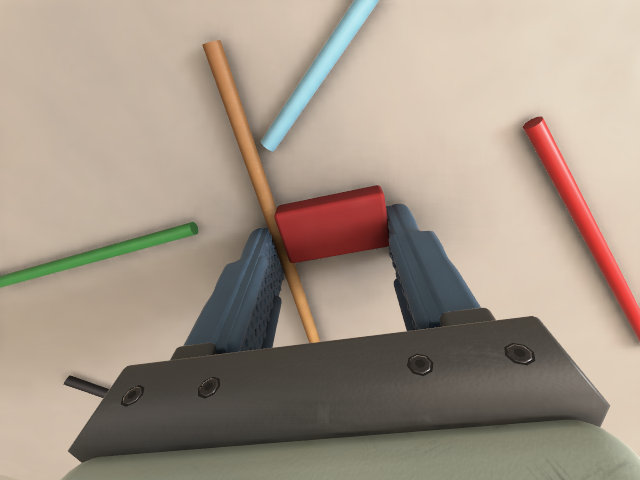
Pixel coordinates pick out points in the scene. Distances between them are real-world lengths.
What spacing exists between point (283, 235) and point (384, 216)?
0.047m

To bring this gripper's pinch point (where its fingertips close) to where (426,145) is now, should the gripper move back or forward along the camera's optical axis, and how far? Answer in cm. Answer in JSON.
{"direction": "back", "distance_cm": 2.5}

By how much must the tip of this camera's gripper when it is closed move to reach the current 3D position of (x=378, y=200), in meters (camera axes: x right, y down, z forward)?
(0.019, -0.017, -0.024)

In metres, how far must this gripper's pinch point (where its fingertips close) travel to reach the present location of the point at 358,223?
0.023

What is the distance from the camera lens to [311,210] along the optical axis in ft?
0.435

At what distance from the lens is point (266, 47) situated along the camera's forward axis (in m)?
0.113

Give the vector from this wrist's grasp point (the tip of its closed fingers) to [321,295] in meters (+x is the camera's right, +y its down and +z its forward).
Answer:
(-0.005, 0.032, 0.019)

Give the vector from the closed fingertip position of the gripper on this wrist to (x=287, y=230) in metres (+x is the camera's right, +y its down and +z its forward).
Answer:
(-0.021, -0.005, -0.015)

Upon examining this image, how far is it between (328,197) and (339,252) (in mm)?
27

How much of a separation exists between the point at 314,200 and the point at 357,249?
0.101 feet

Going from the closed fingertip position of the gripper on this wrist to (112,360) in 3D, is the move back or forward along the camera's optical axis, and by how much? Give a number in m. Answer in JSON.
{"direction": "forward", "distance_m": 0.054}

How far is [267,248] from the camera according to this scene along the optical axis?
140mm

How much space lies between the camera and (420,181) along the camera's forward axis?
0.449ft

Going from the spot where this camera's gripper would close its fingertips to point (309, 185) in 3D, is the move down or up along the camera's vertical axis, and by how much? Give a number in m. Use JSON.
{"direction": "up", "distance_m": 0.026}

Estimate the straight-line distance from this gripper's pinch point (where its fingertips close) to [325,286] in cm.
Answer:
3.1

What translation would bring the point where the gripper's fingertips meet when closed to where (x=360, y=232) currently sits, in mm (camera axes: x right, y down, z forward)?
(13, -4, -16)

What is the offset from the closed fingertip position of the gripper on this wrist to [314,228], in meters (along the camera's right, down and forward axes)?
(-0.008, -0.006, -0.016)

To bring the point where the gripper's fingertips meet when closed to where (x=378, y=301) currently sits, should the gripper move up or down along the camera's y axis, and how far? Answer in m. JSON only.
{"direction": "down", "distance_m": 0.035}

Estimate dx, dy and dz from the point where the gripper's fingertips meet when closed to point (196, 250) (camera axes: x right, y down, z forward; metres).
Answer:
(-0.071, 0.005, 0.006)

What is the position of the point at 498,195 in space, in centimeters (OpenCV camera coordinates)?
(8.3, -2.1, 13.9)
